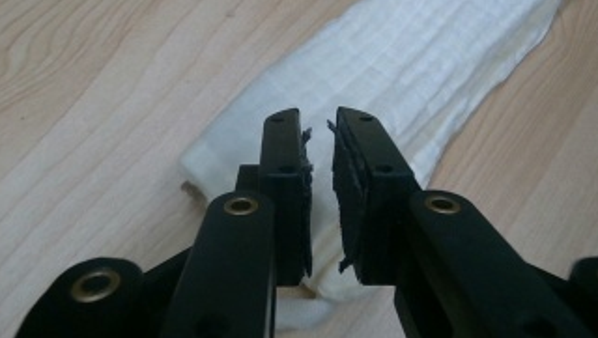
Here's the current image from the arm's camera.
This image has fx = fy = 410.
the long folded white cloth at (455, 45) depth (from camera) - 170 millimetres
estimated depth of the spot at (243, 6) - 186 millimetres
the spot at (331, 312) depth - 144 millimetres
front-most of the spot at (225, 208), the spot at (363, 126) - The spot at (225, 208)
distance camera to the spot at (139, 64) - 168 millimetres
nearer the camera, the spot at (412, 135) or the spot at (509, 86) - The spot at (412, 135)
Euclidean distance the long folded white cloth at (455, 45) to the spot at (509, 86) - 41 millimetres
